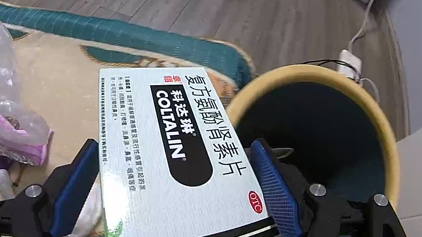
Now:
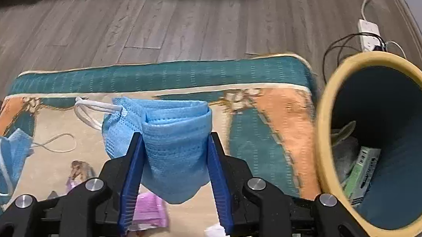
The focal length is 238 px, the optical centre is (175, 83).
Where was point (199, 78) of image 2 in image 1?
[123, 38]
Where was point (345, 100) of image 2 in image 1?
[282, 113]
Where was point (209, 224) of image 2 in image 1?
hidden
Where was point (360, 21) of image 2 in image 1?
[344, 51]
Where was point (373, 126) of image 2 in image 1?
[312, 155]
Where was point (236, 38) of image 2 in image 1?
[207, 28]
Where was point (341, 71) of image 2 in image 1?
[276, 73]
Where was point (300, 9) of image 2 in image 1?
[285, 20]
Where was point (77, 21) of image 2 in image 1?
out of view
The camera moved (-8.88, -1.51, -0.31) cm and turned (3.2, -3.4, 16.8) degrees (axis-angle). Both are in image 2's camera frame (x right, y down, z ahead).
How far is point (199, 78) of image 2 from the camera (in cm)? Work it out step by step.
Same point in image 1: (123, 38)
Lens distortion: small
Corrected for the turn = (123, 38) rotated by (-3.2, 3.4, -16.8) degrees = (129, 66)
Parallax in x = 129 − 199 = -70 px
Pixels from centre = 129 − 175 = -46 px
Depth = (focal length × move right − pixels from centre × move ahead) ÷ parallax = (238 × (-8.88) − (-46) × (-0.31)) ÷ (-70) = (-2113.44 − 14.26) ÷ (-70) = -2127.7 ÷ (-70) = 30.4 cm
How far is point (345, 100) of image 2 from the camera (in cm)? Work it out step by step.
Same point in image 1: (282, 113)
Lens distortion: too large to triangulate
Depth ≈ 30.2 cm
